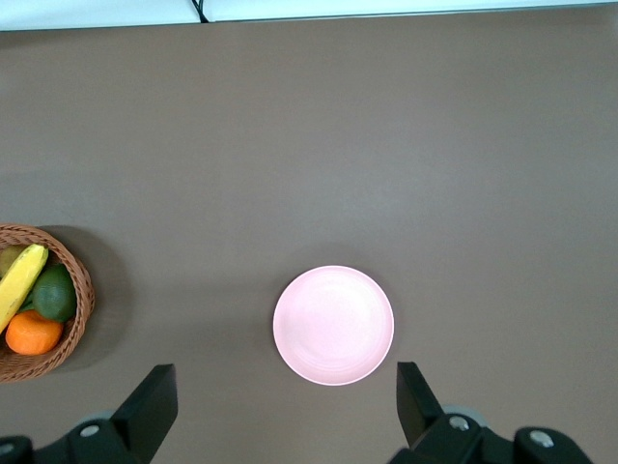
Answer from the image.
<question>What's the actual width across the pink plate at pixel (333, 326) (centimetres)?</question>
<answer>19.8 centimetres.</answer>
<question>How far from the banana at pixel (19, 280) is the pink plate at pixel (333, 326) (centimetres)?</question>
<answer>48.4 centimetres.</answer>
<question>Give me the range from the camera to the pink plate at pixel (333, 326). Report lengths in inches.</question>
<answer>24.6 inches.</answer>
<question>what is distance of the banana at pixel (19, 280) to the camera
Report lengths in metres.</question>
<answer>0.550 metres.</answer>
